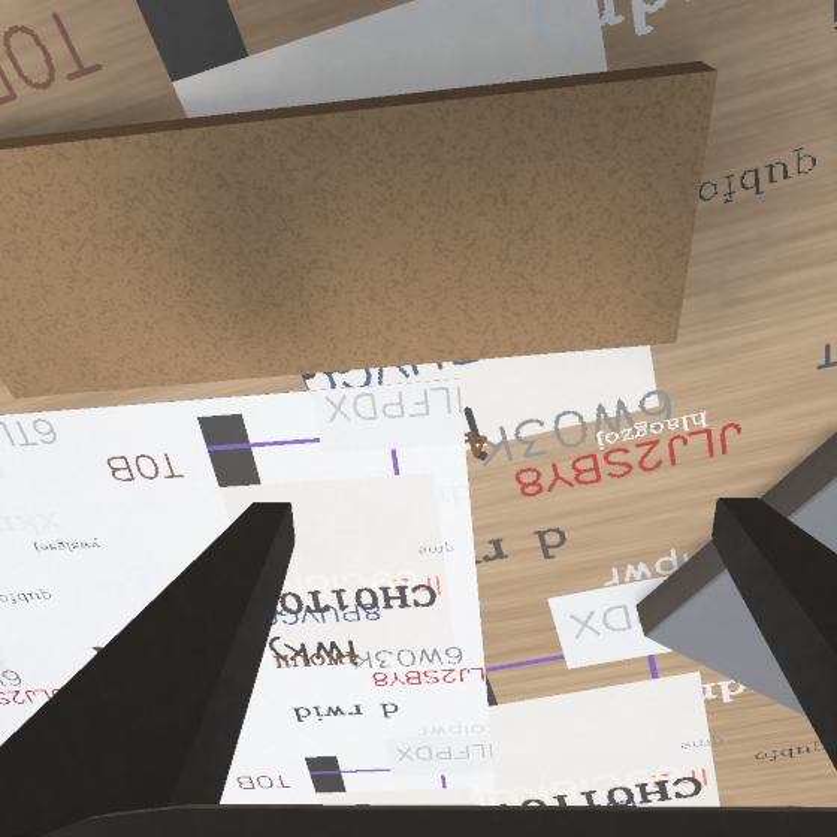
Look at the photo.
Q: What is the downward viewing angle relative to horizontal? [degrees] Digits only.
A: 56
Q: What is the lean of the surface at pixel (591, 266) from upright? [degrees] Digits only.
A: 80
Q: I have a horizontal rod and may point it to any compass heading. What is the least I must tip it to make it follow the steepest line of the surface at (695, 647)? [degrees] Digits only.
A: 0
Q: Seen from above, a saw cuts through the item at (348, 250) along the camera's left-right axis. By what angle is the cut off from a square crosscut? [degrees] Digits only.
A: 82
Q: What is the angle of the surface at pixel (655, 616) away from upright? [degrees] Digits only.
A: 1
